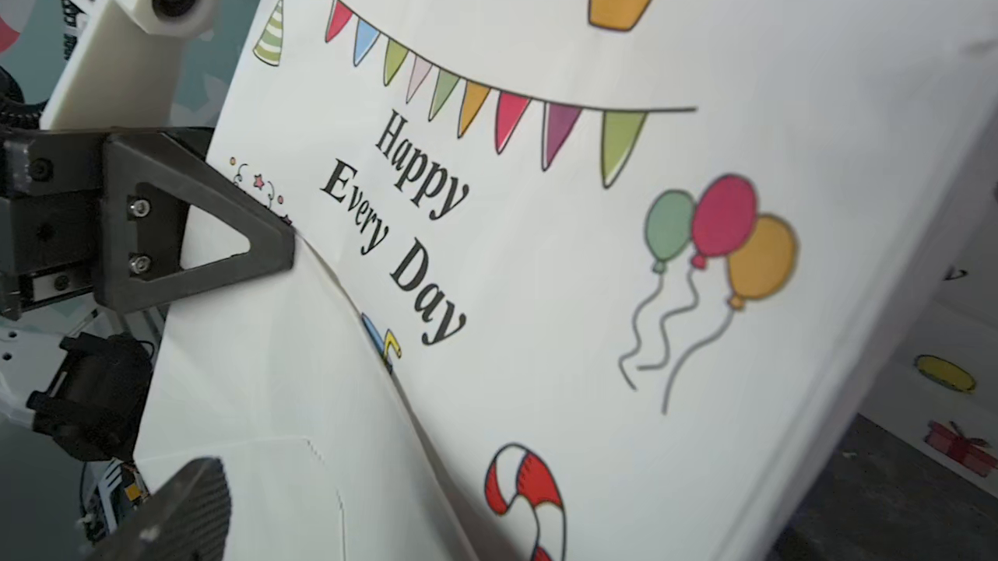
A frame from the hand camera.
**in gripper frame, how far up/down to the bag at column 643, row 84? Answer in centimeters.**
6.4 centimeters up

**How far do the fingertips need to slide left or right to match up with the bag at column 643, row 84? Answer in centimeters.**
3.4 centimeters right

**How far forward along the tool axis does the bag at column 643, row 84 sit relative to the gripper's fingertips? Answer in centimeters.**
around 2.9 centimeters

